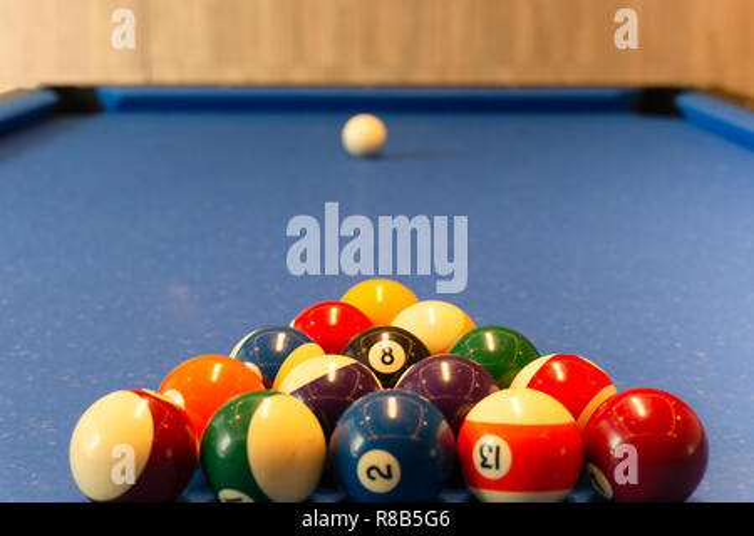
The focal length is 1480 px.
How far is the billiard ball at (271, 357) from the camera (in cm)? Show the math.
Endpoints: (310, 338), (264, 384)
Actual size ≈ 3.5 cm
Size in pixels = sqrt((310 - 264)^2 + (384 - 338)^2) = 65 px
Depth = focal length * actual size / size in pixels = 1480 * 3.5 / 65 = 79.7 cm
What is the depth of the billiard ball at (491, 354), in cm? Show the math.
Endpoints: (465, 333), (520, 371)
Actual size ≈ 3.5 cm
Size in pixels = sqrt((520 - 465)^2 + (371 - 333)^2) = 67 px
Depth = focal length * actual size / size in pixels = 1480 * 3.5 / 67 = 77.3 cm
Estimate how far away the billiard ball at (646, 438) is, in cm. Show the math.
Endpoints: (584, 444), (708, 444)
Actual size ≈ 5.6 cm
Size in pixels = 708 - 584 = 124 px
Depth = focal length * actual size / size in pixels = 1480 * 5.6 / 124 = 66.8 cm
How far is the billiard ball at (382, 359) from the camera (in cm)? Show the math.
Endpoints: (355, 336), (402, 375)
Actual size ≈ 3.2 cm
Size in pixels = sqrt((402 - 355)^2 + (375 - 336)^2) = 61 px
Depth = focal length * actual size / size in pixels = 1480 * 3.2 / 61 = 77.6 cm
